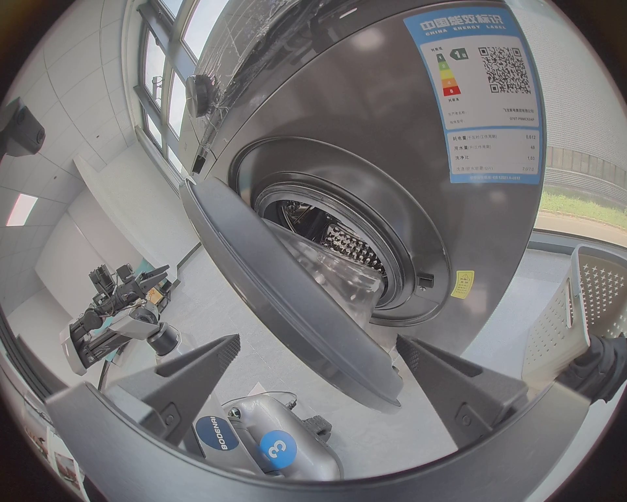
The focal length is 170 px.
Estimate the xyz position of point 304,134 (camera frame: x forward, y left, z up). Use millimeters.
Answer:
(135, 8, 105)

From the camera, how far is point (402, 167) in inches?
4.38

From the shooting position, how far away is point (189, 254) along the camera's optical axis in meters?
3.02

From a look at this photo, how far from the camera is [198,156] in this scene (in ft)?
0.87

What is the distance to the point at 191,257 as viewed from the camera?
315.6 centimetres

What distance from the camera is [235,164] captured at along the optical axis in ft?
0.77

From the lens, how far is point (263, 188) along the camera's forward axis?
253 mm

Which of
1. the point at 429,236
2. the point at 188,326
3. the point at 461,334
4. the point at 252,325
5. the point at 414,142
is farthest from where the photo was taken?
the point at 188,326

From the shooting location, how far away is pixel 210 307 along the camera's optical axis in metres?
1.36

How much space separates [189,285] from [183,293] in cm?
14.8

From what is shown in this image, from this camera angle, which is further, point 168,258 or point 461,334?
point 168,258

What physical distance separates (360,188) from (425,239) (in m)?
0.08

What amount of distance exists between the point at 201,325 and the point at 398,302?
1.56 meters

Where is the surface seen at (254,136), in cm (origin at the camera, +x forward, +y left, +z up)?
(16.6, 6.8, 13.1)

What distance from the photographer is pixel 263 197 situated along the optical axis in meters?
0.27

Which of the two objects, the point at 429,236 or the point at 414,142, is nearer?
the point at 414,142

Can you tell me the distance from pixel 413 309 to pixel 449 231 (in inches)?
7.18

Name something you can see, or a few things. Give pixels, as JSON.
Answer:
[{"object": "dark garment", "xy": [601, 367]}, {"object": "drum", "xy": [327, 235]}]
